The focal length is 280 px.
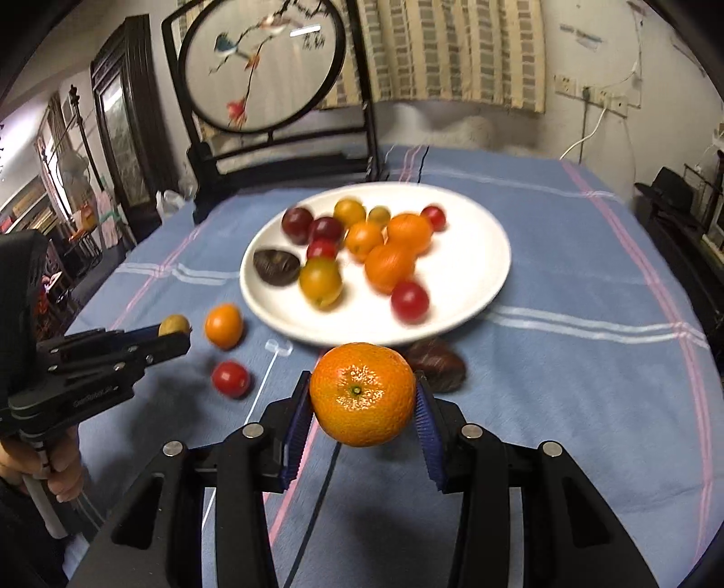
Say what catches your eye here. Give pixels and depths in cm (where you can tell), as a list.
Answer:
- clear plastic stick (281,351)
- white plate (475,253): 25.6 cm
- small yellow-brown fruit (173,324): 17.4 cm
- small orange fruit (223,326): 21.3 cm
- red tomato (231,379): 18.1 cm
- orange mandarin (363,393): 9.6 cm

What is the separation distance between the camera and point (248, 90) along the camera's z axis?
323mm

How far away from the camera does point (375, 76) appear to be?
2.283 ft

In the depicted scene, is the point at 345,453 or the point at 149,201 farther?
the point at 149,201

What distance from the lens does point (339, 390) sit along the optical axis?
0.319 ft

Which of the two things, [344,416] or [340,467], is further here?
[340,467]

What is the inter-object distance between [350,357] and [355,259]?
0.176 meters

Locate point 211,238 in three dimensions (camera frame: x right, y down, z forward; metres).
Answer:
(-0.239, -0.110, 0.384)

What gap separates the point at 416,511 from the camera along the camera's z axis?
12.4cm

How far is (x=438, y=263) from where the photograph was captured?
26.2 cm

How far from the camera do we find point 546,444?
0.204 ft

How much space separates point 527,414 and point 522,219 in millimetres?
265

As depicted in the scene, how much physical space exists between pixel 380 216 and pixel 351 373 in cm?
24.4

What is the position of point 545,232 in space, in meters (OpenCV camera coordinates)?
(0.229, -0.095, 0.287)

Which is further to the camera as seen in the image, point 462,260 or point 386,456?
point 462,260

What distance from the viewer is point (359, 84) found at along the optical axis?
11.87 inches

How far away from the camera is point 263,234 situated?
29.1 centimetres

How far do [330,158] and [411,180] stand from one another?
13.8 cm
